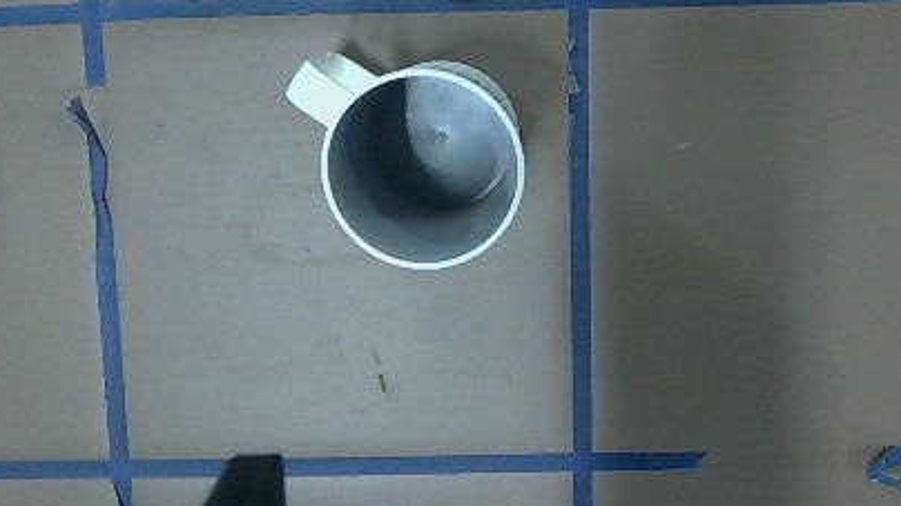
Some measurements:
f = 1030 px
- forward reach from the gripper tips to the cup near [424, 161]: 14.1 inches.
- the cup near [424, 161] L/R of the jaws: Left.
